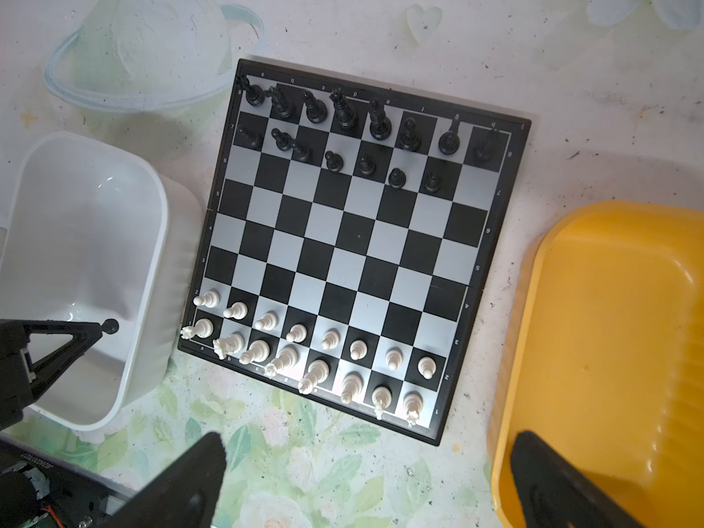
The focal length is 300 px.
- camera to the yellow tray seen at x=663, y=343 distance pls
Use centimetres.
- Looks like 23.6 cm.
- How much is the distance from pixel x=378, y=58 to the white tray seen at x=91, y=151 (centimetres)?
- It's about 28.3 cm.
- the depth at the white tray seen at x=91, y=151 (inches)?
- About 11.8 in from the camera.
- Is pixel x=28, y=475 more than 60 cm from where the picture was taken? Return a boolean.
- False
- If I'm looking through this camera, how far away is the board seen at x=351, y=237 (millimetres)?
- That's 282 mm.
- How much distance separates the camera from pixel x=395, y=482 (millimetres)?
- The depth is 286 mm.
